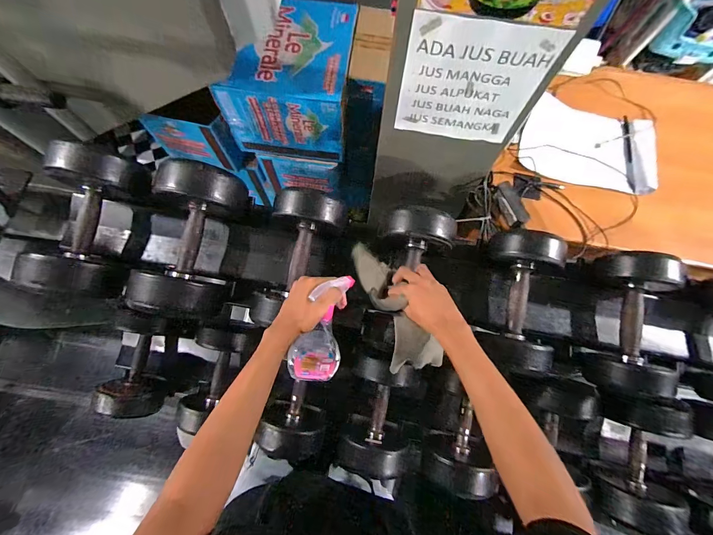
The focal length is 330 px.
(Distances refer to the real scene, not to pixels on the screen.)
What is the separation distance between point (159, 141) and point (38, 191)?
2.234 feet

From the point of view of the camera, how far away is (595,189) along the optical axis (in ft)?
2.759

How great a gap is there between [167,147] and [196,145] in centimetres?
12.0

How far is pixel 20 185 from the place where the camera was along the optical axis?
47.78 inches

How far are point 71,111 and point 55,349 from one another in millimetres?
984

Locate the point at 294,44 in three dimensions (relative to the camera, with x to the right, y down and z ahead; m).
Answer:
(-0.167, -0.604, 0.885)

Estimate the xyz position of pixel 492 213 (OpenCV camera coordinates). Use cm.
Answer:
(31.2, -12.3, 75.1)

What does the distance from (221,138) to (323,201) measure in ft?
2.220

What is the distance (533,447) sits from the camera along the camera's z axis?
1.217 feet

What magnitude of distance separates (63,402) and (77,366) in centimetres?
14.7

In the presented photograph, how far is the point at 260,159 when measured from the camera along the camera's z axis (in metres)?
1.106

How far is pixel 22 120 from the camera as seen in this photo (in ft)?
3.082

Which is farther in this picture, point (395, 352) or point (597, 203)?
point (597, 203)

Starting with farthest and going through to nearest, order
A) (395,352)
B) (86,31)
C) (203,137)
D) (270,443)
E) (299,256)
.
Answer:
(203,137), (86,31), (270,443), (299,256), (395,352)

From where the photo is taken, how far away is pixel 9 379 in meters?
1.283

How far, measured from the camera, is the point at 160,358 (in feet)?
2.857

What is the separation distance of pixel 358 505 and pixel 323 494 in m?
0.063

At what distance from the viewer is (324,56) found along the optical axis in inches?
34.32

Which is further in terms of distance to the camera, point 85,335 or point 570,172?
point 85,335

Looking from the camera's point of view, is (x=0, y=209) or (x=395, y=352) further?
(x=0, y=209)

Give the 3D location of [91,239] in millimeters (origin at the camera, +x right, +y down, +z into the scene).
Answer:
(-504, -53, 621)

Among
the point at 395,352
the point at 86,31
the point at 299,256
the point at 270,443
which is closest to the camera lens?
the point at 395,352

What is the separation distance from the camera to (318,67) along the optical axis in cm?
86.5
